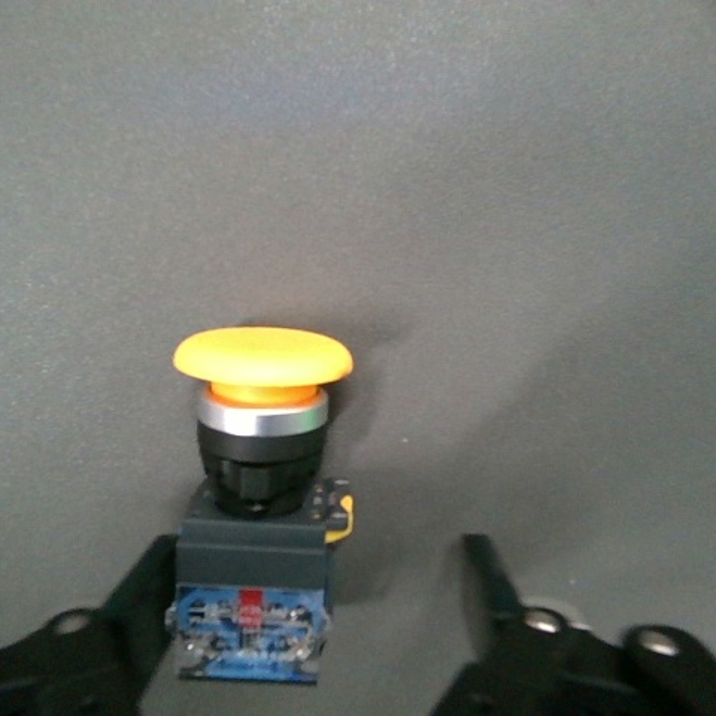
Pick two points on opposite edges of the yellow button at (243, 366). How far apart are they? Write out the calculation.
Actual size ≈ 3.9 cm
Opposite edges: (175, 366), (352, 366)
Size in pixels = 352 - 175 = 177 px
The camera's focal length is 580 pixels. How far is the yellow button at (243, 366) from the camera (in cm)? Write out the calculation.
Depth = focal length × actual size / size in pixels = 580 × 3.9 / 177 = 12.8 cm
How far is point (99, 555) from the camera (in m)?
0.16
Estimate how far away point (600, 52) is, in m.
0.14
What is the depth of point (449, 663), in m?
0.17
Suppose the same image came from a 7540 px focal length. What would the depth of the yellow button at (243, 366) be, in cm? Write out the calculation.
Depth = focal length × actual size / size in pixels = 7540 × 3.9 / 177 = 166.1 cm
